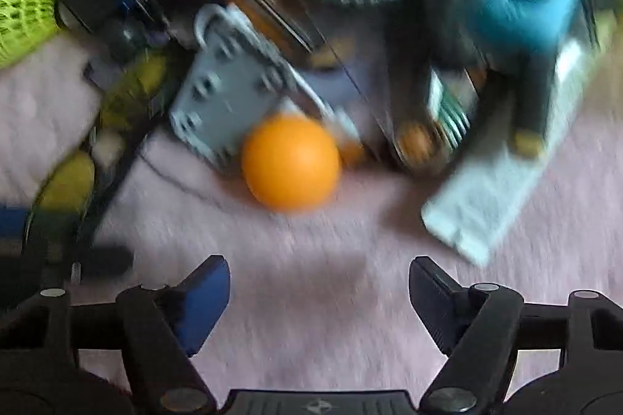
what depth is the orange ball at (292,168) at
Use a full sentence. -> The distance between the lens and the orange ball at (292,168) is 17.5 centimeters.
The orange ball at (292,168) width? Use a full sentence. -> The real width of the orange ball at (292,168) is roughly 3.9 centimeters.
